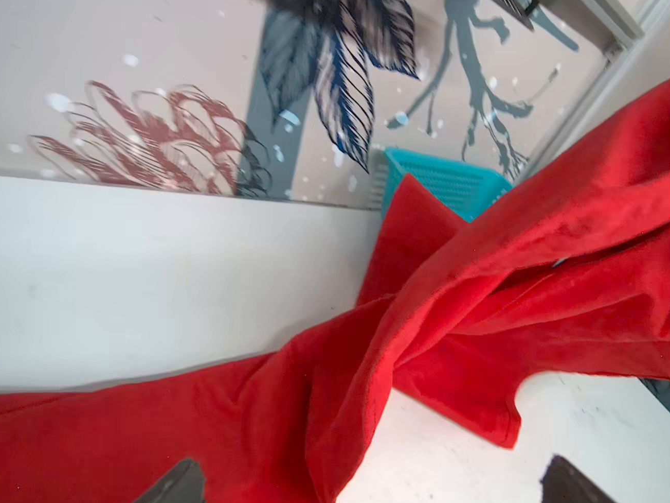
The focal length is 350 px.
- Measure the gap from the fingertips to the red cloth at (3, 484). Tell me briefly.
- About 24.9 cm.
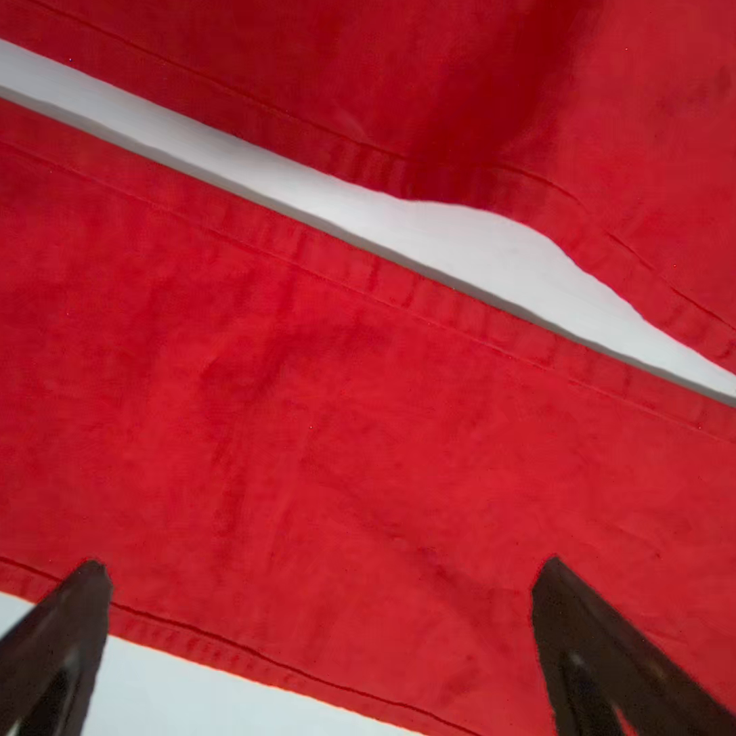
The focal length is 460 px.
- Measure the gap from the fingertips to the red cloth at (86, 361). Tell me briefly.
- About 13.6 cm.
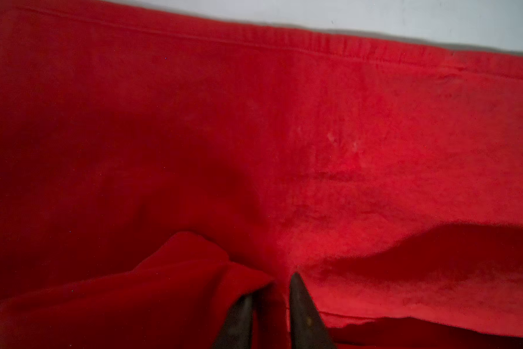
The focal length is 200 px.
- Measure the gap from the fingertips to the red cloth at (349, 160). Tell me briefly.
- About 9.6 cm.
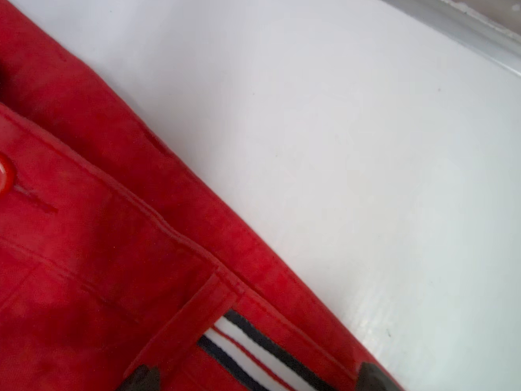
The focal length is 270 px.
- Measure the gap from the fingertips to the red trousers at (60, 277). Tell me briefly.
- About 7.7 cm.
